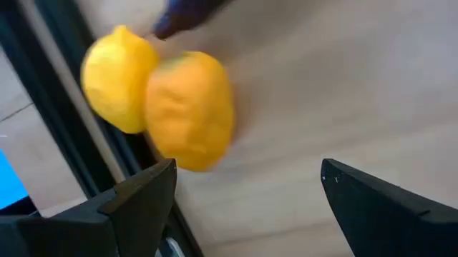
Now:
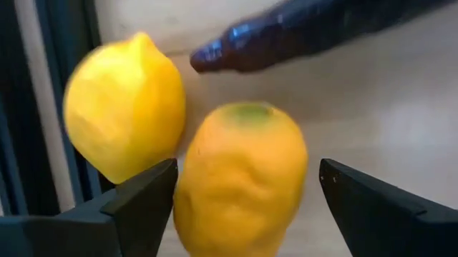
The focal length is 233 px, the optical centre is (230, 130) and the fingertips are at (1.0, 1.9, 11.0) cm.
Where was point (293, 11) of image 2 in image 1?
out of view
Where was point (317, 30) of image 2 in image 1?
out of view
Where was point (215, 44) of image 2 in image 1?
[165, 15]
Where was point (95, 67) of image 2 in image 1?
[95, 54]
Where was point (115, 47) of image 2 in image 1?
[105, 38]
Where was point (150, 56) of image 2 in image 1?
[129, 40]
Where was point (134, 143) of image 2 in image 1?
[129, 98]
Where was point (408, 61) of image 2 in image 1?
out of view
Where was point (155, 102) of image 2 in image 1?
[137, 68]
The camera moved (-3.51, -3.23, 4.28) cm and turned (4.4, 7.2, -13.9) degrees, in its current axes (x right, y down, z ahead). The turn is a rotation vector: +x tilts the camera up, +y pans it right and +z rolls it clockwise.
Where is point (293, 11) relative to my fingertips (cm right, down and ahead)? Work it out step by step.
In image 1: out of view, so can't triangulate
Depth by eye ≈ 9.2 cm
Right of the camera = (x − centre x) × depth / focal length = (293 − 230) × 9.2 / 233 = 2.5 cm
Down from the camera = (y − centre y) × depth / focal length = (11 − 130) × 9.2 / 233 = -4.7 cm
From the fingertips = (right, down, depth) − fingertips = (2.5, -4.7, 9.2) − (1.0, 1.9, 11.0) = (1.5, -6.6, -1.8) cm
Is that point where the fingertips would close? no
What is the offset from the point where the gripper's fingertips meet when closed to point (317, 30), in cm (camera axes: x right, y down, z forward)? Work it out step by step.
In image 1: out of view, so can't triangulate
Depth by eye ≈ 9.5 cm
Right of the camera = (x − centre x) × depth / focal length = (317 − 230) × 9.5 / 233 = 3.5 cm
Down from the camera = (y − centre y) × depth / focal length = (30 − 130) × 9.5 / 233 = -4.1 cm
From the fingertips = (right, down, depth) − fingertips = (3.5, -4.1, 9.5) − (1.0, 1.9, 11.0) = (2.5, -6.0, -1.5) cm
Is that point where the fingertips would close? no
